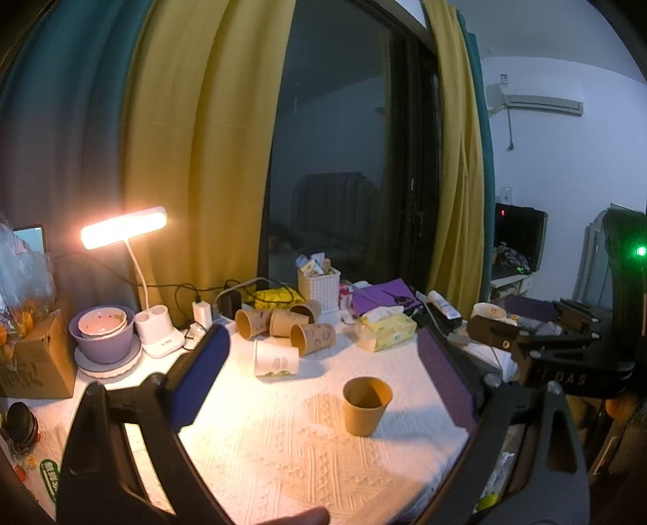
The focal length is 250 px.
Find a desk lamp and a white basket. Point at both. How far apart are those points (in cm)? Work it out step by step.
Desk lamp: at (160, 338), depth ≈ 45.6 cm
White basket: at (322, 288), depth ≈ 67.8 cm
Difference across the image ≈ 38.0 cm
Depth difference = 67.8 - 45.6 = 22.2 cm
Straight-line distance = √(difference across the image² + depth difference²) = √(38.0² + 22.2²) = 44.0 cm
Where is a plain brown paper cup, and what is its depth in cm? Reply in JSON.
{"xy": [252, 323], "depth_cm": 53.1}
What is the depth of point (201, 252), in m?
0.528
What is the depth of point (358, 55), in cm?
91.7
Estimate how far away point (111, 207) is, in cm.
34.2
